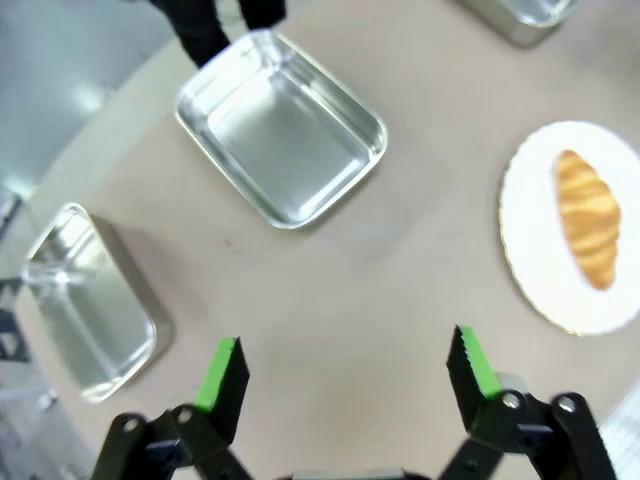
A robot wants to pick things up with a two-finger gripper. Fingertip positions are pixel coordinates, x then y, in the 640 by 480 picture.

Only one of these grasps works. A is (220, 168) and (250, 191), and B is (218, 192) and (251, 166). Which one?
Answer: B

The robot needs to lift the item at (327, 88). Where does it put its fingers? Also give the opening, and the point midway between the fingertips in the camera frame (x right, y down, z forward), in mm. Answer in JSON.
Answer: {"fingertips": [[197, 176], [233, 136]], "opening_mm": 52, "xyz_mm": [-100, -85, 331]}

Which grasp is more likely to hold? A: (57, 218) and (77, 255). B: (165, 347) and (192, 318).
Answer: A

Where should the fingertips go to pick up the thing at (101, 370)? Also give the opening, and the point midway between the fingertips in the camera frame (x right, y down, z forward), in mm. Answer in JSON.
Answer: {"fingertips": [[120, 283], [145, 255]], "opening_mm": 42, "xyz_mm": [-187, 25, 330]}

